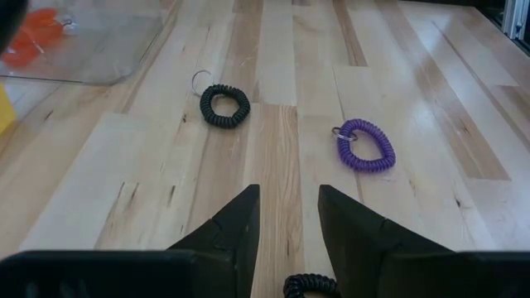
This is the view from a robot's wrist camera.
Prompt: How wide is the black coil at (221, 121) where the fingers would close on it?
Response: 0.046 meters.

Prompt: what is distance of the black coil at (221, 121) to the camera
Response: 0.232 meters.

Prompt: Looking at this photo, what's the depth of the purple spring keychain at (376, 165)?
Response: 0.211 meters.

